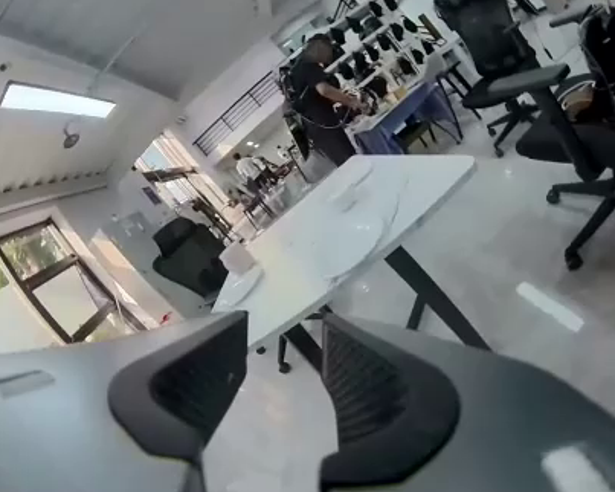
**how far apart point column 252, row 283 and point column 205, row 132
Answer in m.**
5.08

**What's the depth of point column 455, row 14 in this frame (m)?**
1.03

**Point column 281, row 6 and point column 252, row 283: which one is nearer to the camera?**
point column 252, row 283

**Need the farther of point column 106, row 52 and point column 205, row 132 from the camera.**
point column 205, row 132

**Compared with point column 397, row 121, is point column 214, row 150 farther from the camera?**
yep

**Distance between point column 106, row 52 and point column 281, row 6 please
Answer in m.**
2.61

